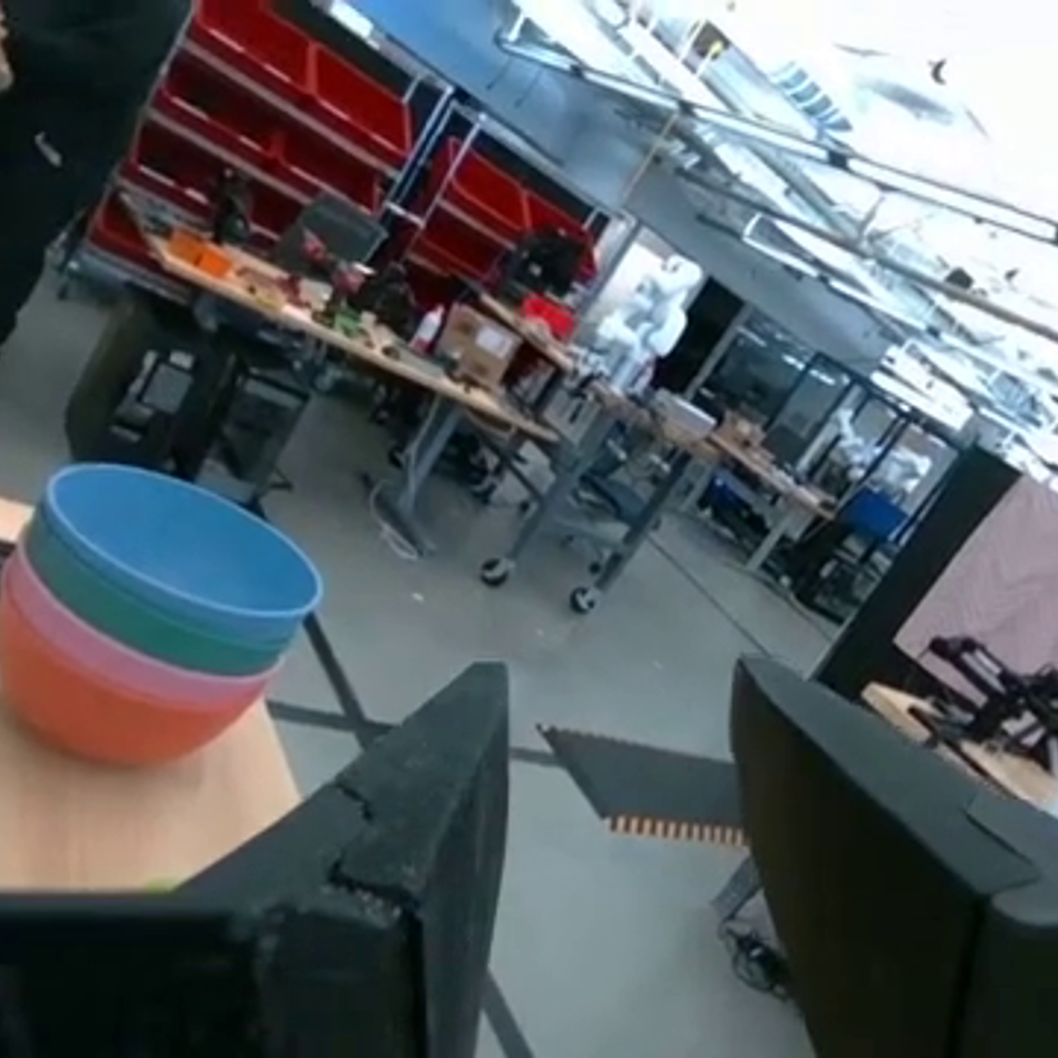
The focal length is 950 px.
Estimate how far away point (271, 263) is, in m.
3.407
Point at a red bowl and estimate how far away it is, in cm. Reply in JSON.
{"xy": [113, 724], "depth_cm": 46.6}
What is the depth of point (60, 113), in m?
2.689
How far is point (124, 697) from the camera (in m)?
0.454
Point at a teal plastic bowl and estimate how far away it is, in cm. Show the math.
Pixel: (113, 612)
Edge pixels: (26, 556), (261, 671)
Size in the image = sqrt((261 - 26)^2 + (671 - 556)^2) = 262 px
Actual size ≈ 12.3 cm
Depth = focal length * actual size / size in the image = 950 * 12.3 / 262 = 44.6 cm
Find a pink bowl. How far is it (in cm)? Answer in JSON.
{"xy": [204, 692], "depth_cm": 46.4}
